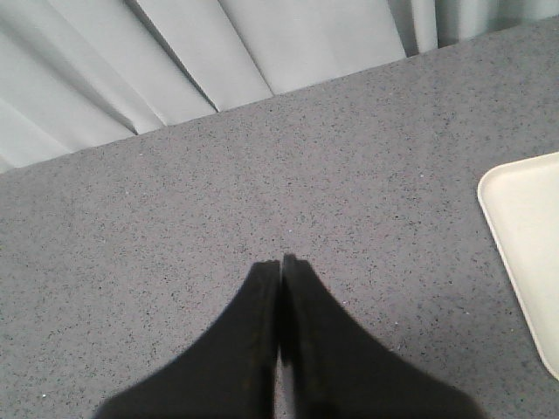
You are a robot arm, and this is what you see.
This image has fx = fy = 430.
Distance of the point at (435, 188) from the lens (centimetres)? Close to 47.3 centimeters.
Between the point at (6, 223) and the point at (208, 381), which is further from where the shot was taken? That's the point at (6, 223).
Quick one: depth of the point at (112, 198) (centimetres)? Depth: 62.5 centimeters.
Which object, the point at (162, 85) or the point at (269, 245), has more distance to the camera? That would be the point at (162, 85).
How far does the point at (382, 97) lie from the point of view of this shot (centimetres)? Estimated at 56.5 centimeters.
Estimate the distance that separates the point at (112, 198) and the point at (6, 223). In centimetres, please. Best guess: 18.9 centimeters.
